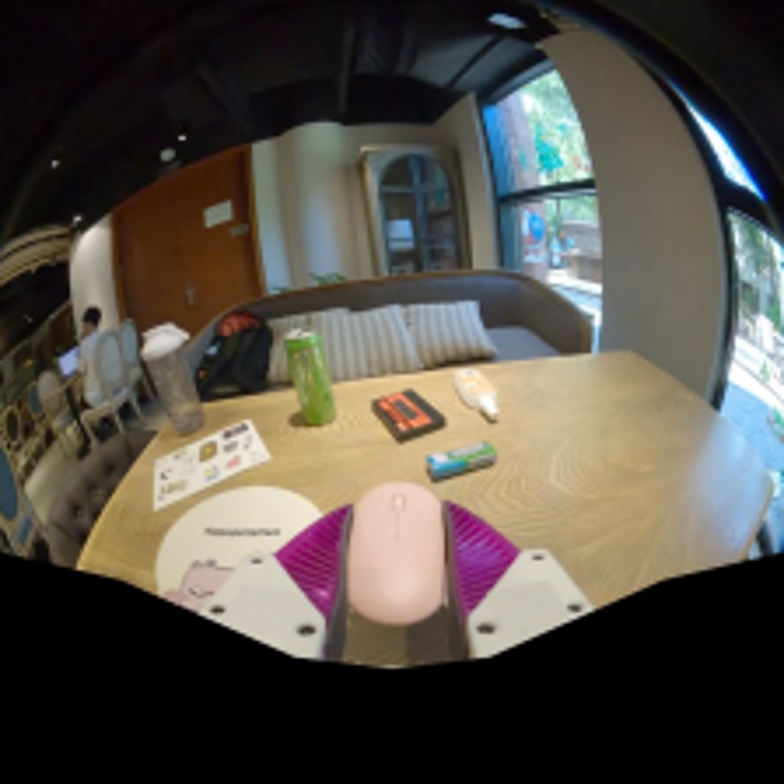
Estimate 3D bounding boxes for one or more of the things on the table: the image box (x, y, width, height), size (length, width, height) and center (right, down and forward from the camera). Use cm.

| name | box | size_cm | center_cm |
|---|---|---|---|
| green blue battery pack | [427, 441, 70, 39] | [8.6, 2.8, 2.3] | [8.4, 8.5, 35.9] |

